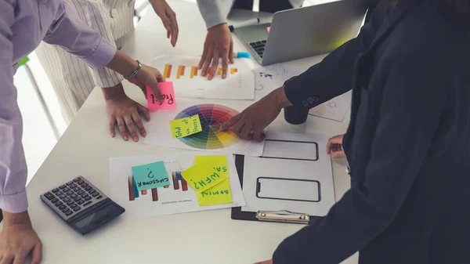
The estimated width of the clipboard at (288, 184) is 0.22 metres.
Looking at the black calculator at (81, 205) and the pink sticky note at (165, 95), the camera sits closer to the black calculator.
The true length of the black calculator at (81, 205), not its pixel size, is 0.17 metres.
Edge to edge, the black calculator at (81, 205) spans 0.10 metres.
